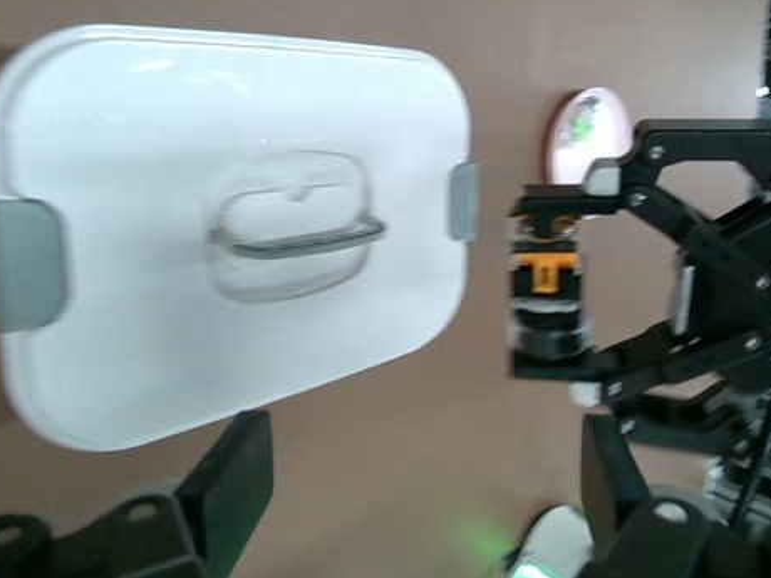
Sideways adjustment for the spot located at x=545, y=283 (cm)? right: 4 centimeters
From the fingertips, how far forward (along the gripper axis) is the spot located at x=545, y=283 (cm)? 10 centimeters
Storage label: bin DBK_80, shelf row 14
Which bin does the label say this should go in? The label says it should go in bin DBK_80.
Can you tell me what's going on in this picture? A large white container lid with grey side clips sits on a brown surface, with black robot gripper parts around it and a small pinkish oval object in the background.
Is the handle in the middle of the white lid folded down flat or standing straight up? The handle looks folded down against the lid.
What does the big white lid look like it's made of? Smooth, shiny plastic
